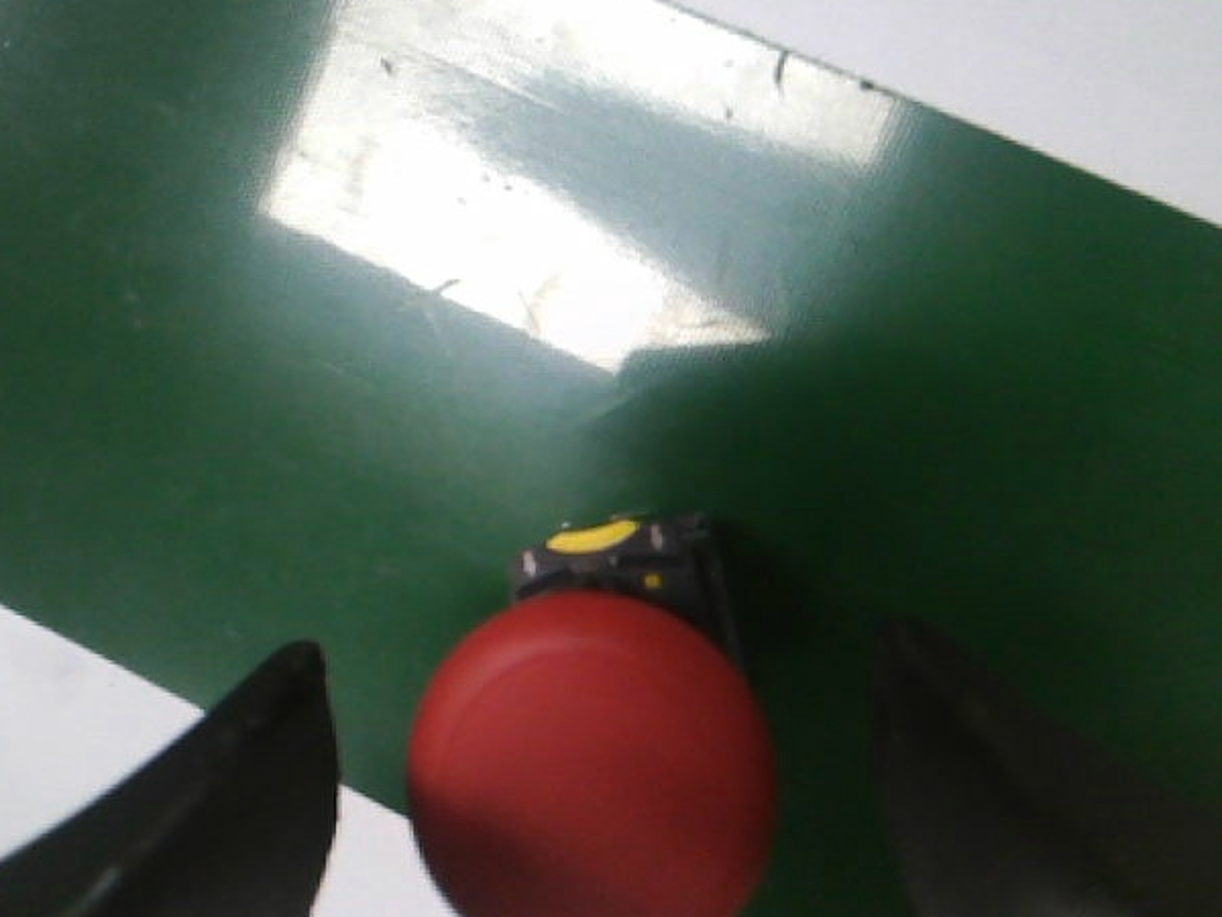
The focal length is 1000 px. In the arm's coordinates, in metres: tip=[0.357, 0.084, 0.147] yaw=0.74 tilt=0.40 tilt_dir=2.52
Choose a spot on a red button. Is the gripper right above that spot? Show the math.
Red button: at (591, 769)
Going straight down, the gripper lands at: (616, 710)
Error right in the picture: about -0.002 m
Error up in the picture: about -0.004 m
Picture right, in the arm's axes = (cos(yaw), sin(yaw)) = (cos(0.74), sin(0.74)) = (0.738, 0.674)
Picture up, in the arm's axes = (-sin(yaw), cos(yaw)) = (-0.674, 0.738)
Move = error right * picture right + error up * picture up = -0.002 * (0.738, 0.674) + (-0.004) * (-0.674, 0.738) = (0.001, -0.004) m
Goal = tip + move = (0.357, 0.084) + (0.001, -0.004) = (0.358, 0.080) m
Distance to move = sqrt(0.001^2 + (-0.004)^2) = 0.004 m
Lined up (within 0.02 m)? 0.004 < 0.02, so yes
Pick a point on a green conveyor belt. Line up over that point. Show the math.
Green conveyor belt: at (253, 375)
Going straight down, the gripper lands at: (616, 710)
Error right in the picture: about -0.070 m
Error up in the picture: about 0.046 m
Picture right, in the arm's axes = (cos(yaw), sin(yaw)) = (cos(0.74), sin(0.74)) = (0.738, 0.674)
Picture up, in the arm's axes = (-sin(yaw), cos(yaw)) = (-0.674, 0.738)
Move = error right * picture right + error up * picture up = -0.070 * (0.738, 0.674) + 0.046 * (-0.674, 0.738) = (-0.083, -0.013) m
Goal = tip + move = (0.357, 0.084) + (-0.083, -0.013) = (0.274, 0.071) m
Distance to move = sqrt((-0.083)^2 + (-0.013)^2) = 0.084 m
Lined up to begin with (within 0.02 m)? 0.084 >= 0.02, so no
